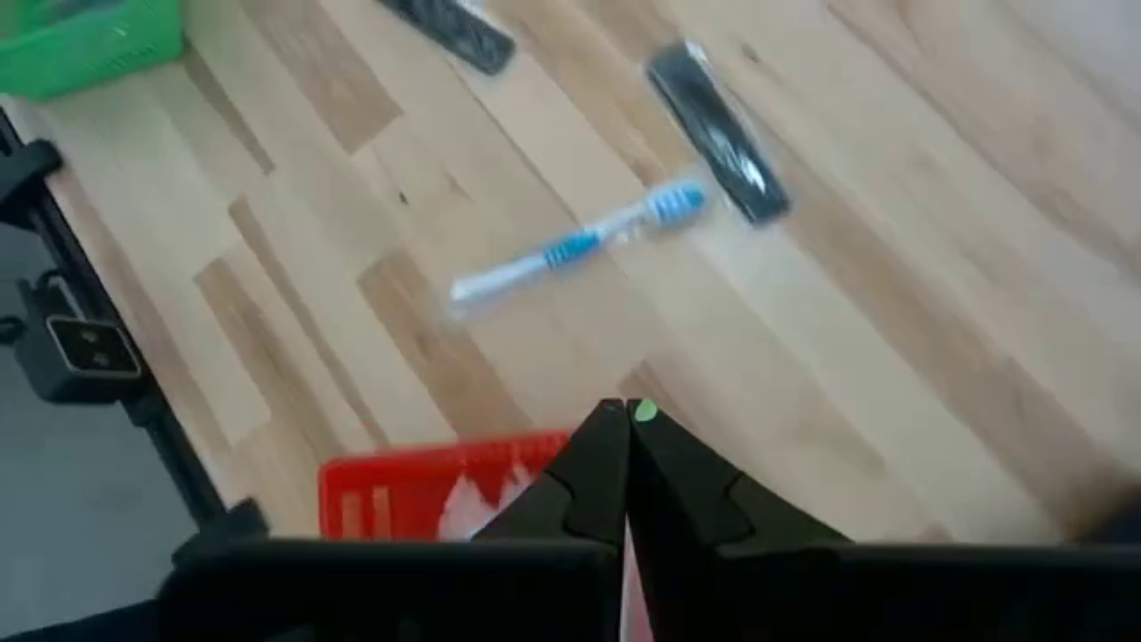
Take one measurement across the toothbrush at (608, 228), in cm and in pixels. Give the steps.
Physical size ≈ 15.9 cm
Edge pixels: (452, 288), (705, 192)
Size in pixels = √((705 - 452)² + (288 - 192)²) = 271 px
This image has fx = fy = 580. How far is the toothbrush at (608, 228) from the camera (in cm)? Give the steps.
Distance from the camera = focal length · physical size / size in pixels = 580 · 15.9 / 271 = 34.0 cm
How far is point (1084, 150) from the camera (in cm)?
31.4
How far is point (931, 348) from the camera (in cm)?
30.7
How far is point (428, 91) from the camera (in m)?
0.380
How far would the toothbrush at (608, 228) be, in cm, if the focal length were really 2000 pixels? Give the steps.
Distance from the camera = focal length · physical size / size in pixels = 2000 · 15.9 / 271 = 117.3 cm
